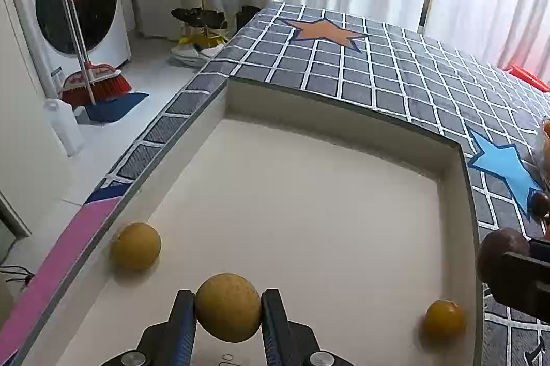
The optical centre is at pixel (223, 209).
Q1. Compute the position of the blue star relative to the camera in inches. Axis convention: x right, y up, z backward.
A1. (11.5, 2.4, -9.8)

